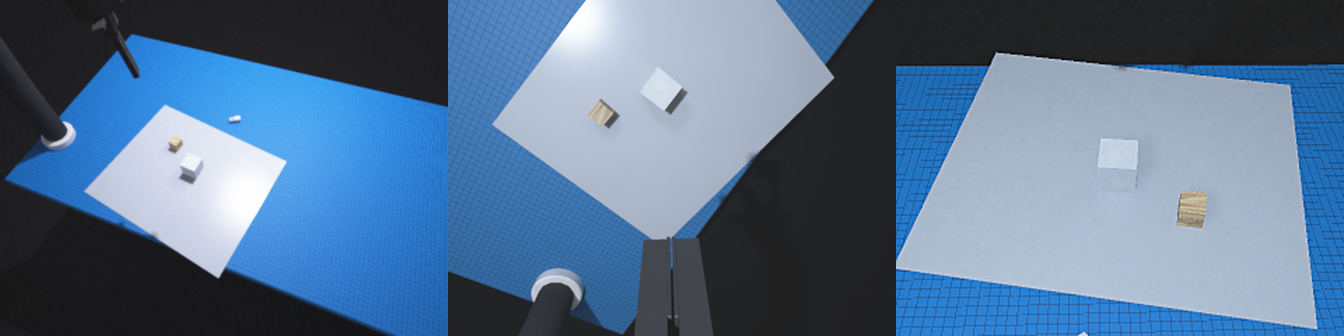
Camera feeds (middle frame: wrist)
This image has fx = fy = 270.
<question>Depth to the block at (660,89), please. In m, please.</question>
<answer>0.384 m.</answer>
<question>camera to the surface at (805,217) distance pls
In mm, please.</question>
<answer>1429 mm.</answer>
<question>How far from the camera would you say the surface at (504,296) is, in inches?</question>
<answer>54.9 in.</answer>
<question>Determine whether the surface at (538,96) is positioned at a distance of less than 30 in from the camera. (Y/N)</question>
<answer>Y.</answer>
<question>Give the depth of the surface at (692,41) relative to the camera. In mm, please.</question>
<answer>406 mm.</answer>
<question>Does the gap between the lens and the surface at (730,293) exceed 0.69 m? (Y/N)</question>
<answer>Y.</answer>
